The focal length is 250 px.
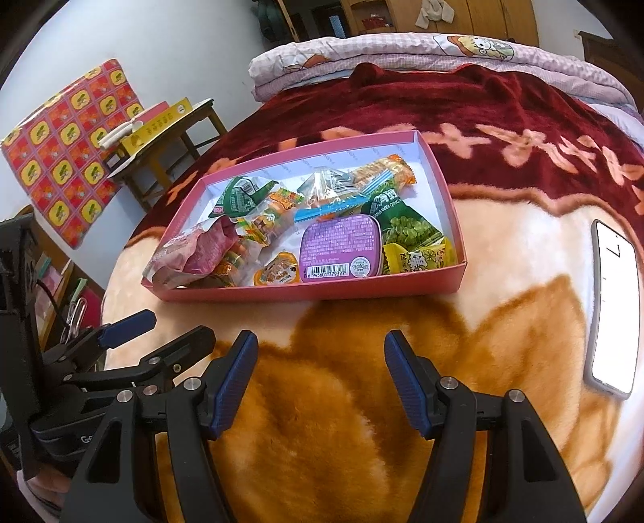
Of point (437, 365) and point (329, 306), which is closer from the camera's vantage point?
point (437, 365)

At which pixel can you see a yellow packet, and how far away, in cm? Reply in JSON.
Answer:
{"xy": [414, 255], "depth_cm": 14.2}

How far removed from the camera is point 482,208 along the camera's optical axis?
17.5 centimetres

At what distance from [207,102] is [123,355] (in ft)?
4.528

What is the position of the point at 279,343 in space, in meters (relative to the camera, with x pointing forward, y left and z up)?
(0.164, 0.030, -0.050)

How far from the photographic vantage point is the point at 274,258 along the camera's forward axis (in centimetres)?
19.1

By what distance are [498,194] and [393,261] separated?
136 mm

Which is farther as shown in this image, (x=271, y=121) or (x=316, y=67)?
(x=316, y=67)

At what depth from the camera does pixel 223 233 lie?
16.8cm

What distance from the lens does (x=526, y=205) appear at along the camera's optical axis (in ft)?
0.517

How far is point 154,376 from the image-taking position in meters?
0.088

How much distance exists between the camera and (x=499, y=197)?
0.176m

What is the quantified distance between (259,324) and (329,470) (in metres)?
0.113

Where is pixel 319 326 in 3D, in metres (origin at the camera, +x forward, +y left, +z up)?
(0.163, 0.002, -0.038)

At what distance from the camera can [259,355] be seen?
16.3cm

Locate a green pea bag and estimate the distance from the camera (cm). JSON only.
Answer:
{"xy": [403, 225], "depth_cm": 15.8}

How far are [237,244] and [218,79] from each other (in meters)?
2.226

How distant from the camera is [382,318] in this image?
6.05 inches

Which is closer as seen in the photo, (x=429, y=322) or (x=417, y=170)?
(x=429, y=322)

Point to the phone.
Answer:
(614, 306)
